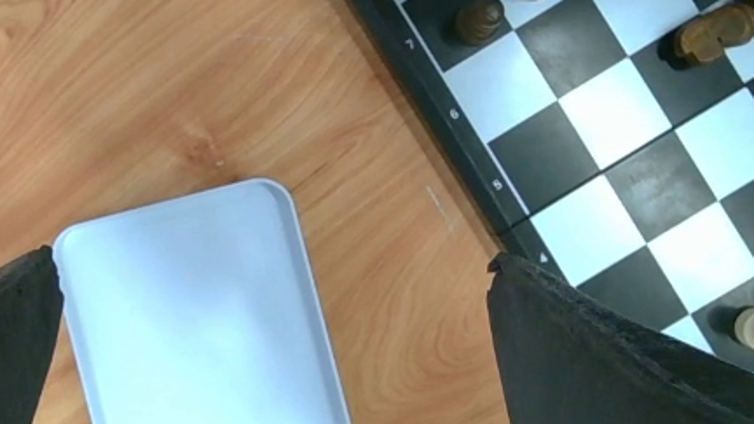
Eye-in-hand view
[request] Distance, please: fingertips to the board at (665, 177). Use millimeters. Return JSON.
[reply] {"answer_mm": 202}
